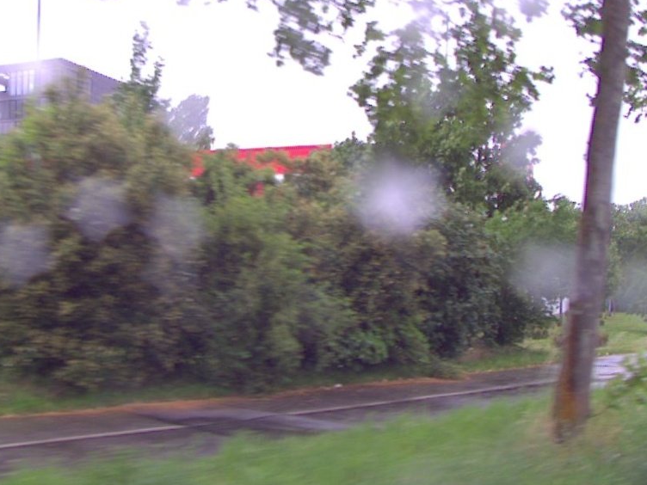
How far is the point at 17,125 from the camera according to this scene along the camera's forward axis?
1163 cm

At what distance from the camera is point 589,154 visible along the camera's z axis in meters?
7.46

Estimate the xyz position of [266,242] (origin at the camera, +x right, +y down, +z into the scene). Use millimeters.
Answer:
(-933, 11, 13814)

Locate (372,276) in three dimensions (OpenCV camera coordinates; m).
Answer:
(0.84, 0.58, 14.97)

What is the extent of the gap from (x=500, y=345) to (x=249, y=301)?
941 cm

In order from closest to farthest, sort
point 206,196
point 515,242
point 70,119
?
point 70,119, point 206,196, point 515,242

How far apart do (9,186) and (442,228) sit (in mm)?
9153

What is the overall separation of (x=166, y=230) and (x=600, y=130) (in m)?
6.82

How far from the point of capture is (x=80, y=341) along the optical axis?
1095cm

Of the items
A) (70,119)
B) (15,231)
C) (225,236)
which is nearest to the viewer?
(15,231)

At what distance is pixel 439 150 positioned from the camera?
29.1 m

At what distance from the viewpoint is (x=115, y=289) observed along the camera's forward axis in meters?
11.3

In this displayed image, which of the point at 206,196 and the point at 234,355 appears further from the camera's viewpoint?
the point at 206,196

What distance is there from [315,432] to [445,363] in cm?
834

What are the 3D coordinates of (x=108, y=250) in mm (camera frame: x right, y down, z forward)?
(-2779, 104, 10869)

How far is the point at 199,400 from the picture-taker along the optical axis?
1158cm

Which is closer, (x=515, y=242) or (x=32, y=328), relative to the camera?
(x=32, y=328)

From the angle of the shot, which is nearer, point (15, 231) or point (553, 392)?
point (553, 392)

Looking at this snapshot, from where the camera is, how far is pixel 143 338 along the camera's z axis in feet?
38.6

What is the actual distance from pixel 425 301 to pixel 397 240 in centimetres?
317

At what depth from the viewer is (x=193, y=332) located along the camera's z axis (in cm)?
1292

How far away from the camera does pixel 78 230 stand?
10674 mm

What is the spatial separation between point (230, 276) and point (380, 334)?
2992 mm
